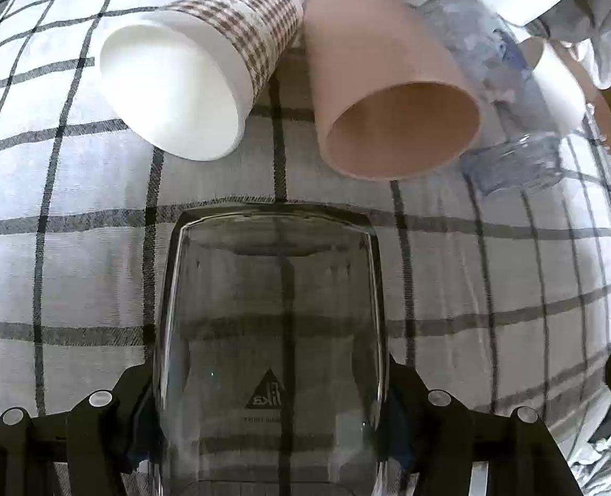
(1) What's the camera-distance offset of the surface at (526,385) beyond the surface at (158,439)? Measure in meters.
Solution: Roughly 0.089 metres
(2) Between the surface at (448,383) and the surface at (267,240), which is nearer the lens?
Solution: The surface at (267,240)
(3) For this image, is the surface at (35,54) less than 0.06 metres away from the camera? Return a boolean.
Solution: False
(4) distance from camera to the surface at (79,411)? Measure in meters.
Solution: Roughly 0.059 metres
